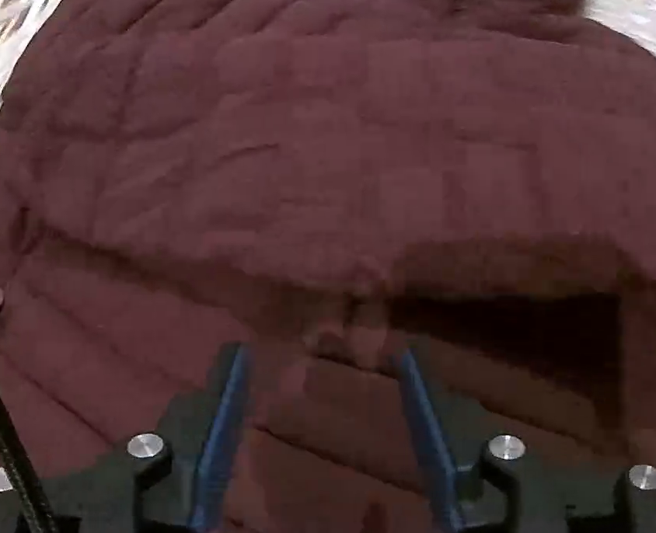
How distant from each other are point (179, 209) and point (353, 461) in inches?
5.61

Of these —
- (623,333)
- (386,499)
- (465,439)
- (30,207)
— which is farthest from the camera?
(30,207)

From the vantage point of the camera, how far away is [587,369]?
17.7 cm

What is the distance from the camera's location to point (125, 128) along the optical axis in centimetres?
24.4

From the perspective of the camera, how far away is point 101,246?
0.712ft

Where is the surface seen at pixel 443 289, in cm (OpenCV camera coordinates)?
(4.7, 1.0, 19.2)

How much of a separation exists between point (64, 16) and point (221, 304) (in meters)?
0.218

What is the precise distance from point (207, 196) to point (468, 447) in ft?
0.597

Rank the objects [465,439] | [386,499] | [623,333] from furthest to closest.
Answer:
[623,333] → [386,499] → [465,439]

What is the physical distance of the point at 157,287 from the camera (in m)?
0.205

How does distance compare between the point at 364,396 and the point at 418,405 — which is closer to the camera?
the point at 418,405

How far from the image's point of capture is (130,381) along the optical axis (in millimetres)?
181

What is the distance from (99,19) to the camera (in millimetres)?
242

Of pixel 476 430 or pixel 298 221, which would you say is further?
pixel 298 221

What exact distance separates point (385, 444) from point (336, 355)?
0.133ft

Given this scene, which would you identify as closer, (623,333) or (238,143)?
(623,333)

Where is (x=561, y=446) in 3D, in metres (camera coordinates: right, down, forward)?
(0.091, 0.072, 0.162)

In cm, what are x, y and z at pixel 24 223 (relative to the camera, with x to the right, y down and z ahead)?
(-16.6, -2.1, 22.4)

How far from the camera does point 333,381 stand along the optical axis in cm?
18.2

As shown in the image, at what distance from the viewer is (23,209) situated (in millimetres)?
228

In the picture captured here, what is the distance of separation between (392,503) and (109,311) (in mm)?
143

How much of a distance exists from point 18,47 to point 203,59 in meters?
0.272

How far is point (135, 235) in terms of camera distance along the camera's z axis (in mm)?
219
